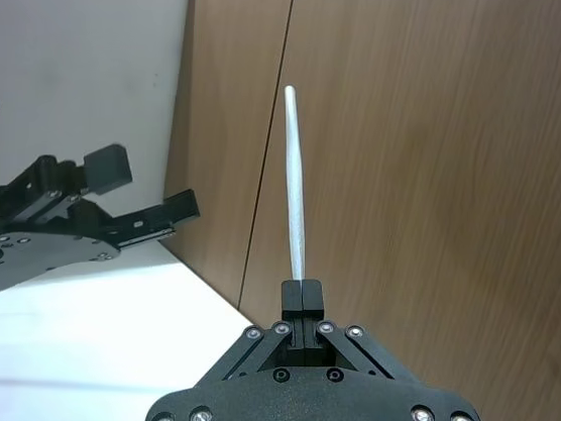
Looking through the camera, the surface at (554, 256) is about 32.6 centimetres away.
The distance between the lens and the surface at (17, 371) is 49.5 centimetres.
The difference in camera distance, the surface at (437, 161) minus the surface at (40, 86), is -30.0 centimetres.
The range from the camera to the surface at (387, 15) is 43.2 centimetres.
